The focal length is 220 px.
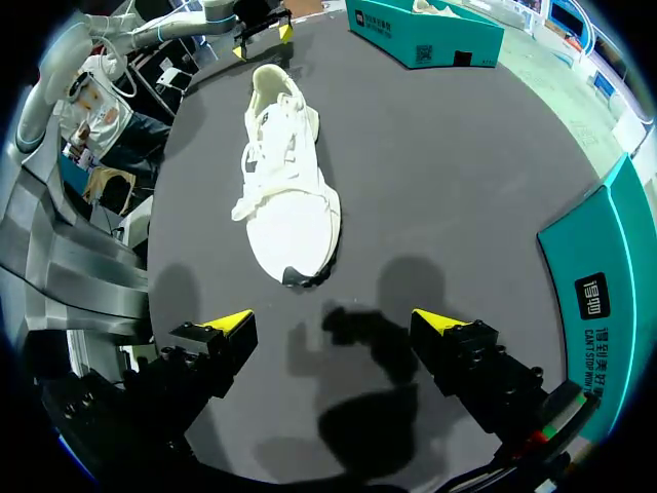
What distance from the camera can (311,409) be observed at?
18.8cm

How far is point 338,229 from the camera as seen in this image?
230mm

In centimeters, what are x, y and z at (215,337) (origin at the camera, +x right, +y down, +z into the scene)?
(-4.5, 3.8, 6.7)

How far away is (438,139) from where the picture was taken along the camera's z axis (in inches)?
10.69

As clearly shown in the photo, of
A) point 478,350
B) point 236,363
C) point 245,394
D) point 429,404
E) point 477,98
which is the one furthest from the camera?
point 477,98

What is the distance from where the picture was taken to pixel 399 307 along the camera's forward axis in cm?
21.3

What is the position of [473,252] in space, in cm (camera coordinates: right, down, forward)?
(16.3, 1.9, 21.4)

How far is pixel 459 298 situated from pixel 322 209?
0.175 m

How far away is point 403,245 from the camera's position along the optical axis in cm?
23.3

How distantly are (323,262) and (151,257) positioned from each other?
1.141 ft

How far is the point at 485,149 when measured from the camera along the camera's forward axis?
0.253 metres

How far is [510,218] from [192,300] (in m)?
0.454

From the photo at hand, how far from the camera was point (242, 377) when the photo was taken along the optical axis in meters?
0.212

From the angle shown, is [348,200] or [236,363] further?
[348,200]

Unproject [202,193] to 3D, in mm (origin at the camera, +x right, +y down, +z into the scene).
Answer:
(-222, -73, 319)

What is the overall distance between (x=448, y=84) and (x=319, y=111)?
27.0cm

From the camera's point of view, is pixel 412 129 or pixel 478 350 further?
pixel 412 129

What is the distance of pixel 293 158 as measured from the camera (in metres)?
0.224

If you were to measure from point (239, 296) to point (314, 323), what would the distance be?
102 mm

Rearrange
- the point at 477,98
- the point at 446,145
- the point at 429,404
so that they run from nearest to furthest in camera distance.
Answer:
the point at 429,404 → the point at 446,145 → the point at 477,98

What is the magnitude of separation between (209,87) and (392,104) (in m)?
0.578

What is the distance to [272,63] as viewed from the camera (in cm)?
45.2
